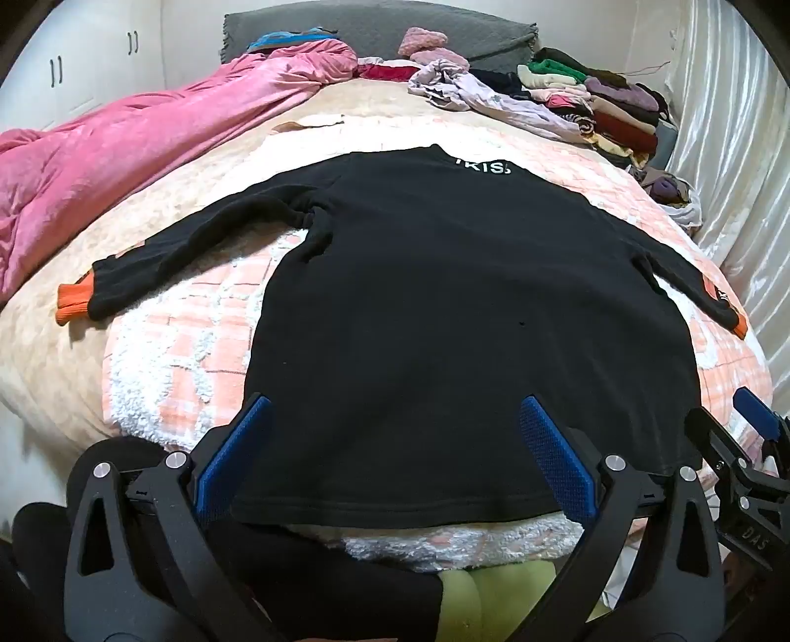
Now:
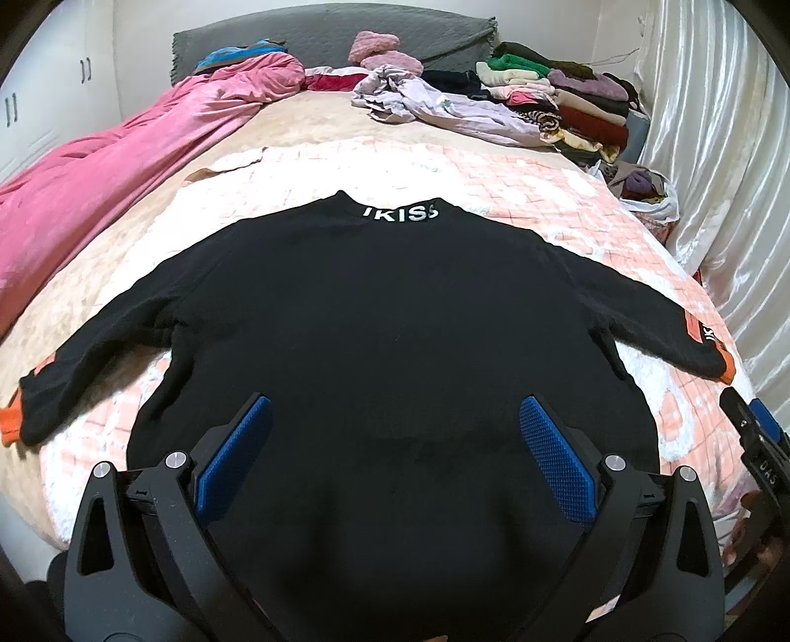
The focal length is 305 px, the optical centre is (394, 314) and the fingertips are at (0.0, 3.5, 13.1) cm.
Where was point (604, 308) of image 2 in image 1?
[641, 248]
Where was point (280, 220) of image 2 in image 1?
[387, 157]
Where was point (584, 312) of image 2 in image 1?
[627, 248]
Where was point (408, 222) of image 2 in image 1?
[490, 174]
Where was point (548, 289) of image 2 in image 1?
[599, 231]
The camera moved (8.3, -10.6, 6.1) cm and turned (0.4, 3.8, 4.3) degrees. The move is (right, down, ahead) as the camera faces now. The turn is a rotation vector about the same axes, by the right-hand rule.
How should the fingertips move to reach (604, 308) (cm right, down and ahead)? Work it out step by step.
In image 1: (641, 248)
Lens distortion: too large to triangulate
Estimated depth ≈ 26.9 cm
Right of the camera ≈ 22.4 cm
Down from the camera ≈ -0.6 cm
From the fingertips = (right, down, depth) - fingertips = (22.4, -0.6, 26.9) - (0.0, 3.5, 13.1) = (22.4, -4.1, 13.8) cm
Between the fingers? no
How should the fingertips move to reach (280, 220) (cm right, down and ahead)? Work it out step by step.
In image 1: (387, 157)
Lens distortion: too large to triangulate
Estimated depth ≈ 31.8 cm
Right of the camera ≈ -13.0 cm
Down from the camera ≈ -10.6 cm
From the fingertips = (right, down, depth) - fingertips = (-13.0, -10.6, 31.8) - (0.0, 3.5, 13.1) = (-13.0, -14.1, 18.7) cm
Between the fingers? no
